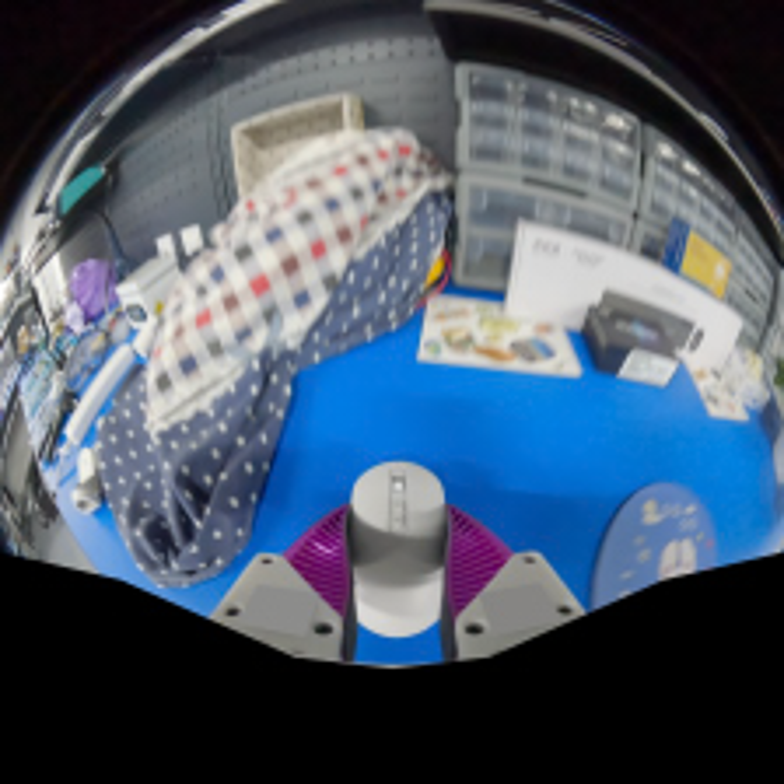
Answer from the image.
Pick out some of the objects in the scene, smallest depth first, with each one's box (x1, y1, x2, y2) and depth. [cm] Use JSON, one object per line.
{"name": "purple object", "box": [444, 508, 511, 620], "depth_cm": 9.7}
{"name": "purple object", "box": [284, 504, 350, 616], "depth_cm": 9.9}
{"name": "checkered polka dot cloth", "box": [98, 186, 452, 588], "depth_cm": 20.1}
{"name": "checkered polka dot cloth", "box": [147, 130, 452, 430], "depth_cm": 26.5}
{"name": "black box", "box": [581, 304, 679, 385], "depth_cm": 29.7}
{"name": "white box", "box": [504, 220, 742, 368], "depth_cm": 34.8}
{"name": "white illustrated card", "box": [416, 294, 581, 378], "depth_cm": 39.5}
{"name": "white box", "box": [116, 256, 182, 329], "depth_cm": 42.6}

